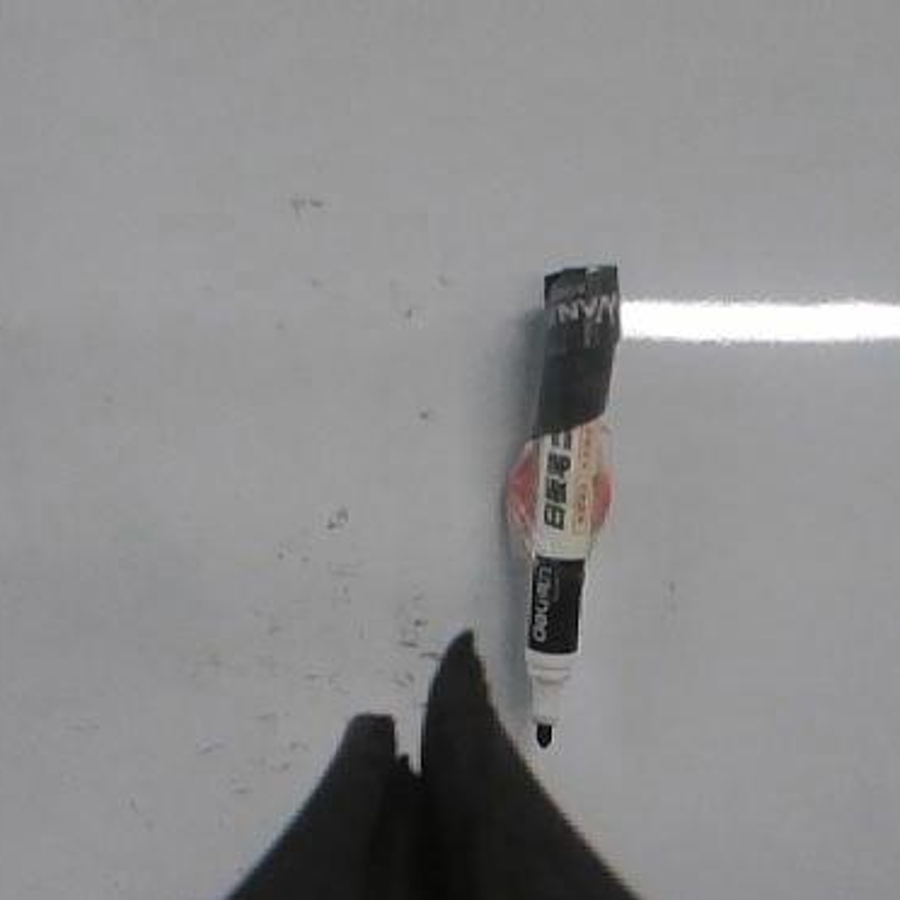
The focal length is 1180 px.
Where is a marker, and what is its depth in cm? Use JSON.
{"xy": [560, 485], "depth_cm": 32.4}
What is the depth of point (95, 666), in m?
0.363
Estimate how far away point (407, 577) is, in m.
0.355
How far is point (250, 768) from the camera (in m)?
0.367
